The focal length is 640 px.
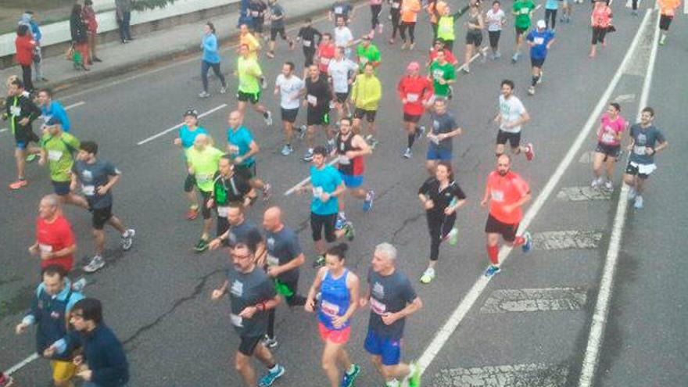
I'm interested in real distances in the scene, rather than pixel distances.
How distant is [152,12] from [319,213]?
16.7 m

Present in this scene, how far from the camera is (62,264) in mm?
7223

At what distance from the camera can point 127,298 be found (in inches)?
317

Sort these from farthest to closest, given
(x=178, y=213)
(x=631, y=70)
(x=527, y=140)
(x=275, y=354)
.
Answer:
(x=631, y=70) → (x=527, y=140) → (x=178, y=213) → (x=275, y=354)

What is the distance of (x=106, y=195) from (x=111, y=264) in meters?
1.02

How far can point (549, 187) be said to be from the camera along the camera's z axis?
1123cm

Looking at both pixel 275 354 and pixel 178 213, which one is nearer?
pixel 275 354

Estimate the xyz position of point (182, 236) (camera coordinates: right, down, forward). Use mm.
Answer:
(-2432, 648, 9570)

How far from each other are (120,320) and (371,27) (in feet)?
57.3

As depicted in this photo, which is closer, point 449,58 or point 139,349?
point 139,349

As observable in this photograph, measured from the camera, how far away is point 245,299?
591 cm

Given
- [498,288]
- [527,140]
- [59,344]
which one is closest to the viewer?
[59,344]

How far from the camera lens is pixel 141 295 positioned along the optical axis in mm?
8133

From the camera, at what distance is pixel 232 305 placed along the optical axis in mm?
6047

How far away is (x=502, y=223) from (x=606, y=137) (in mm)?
3542

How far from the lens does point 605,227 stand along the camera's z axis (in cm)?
981

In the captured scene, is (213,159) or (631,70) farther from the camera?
(631,70)

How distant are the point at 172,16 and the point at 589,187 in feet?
56.4

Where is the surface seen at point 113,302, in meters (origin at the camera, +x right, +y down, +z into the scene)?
(-2.89, 1.37, 7.96)

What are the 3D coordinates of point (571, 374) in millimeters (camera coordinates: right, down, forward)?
(2417, 1922, 6762)

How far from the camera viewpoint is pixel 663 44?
68.5ft

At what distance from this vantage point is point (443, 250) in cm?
926

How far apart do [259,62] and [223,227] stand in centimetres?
1141
